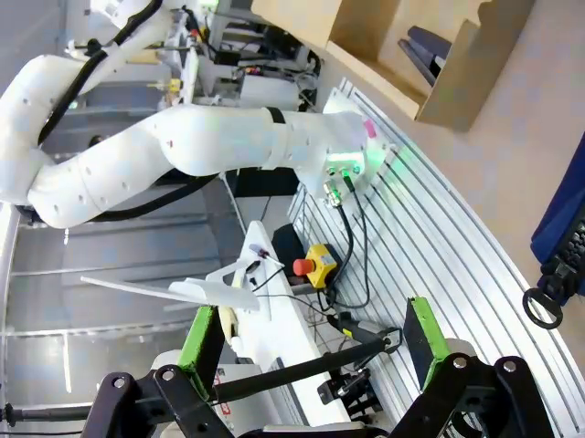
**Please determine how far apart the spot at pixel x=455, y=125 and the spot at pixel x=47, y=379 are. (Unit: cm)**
273.2 centimetres

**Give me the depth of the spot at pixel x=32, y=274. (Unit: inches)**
85.1 inches

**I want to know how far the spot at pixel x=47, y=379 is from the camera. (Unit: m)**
1.770 metres

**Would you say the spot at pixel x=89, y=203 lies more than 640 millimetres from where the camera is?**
no

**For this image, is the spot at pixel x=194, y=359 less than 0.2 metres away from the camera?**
yes

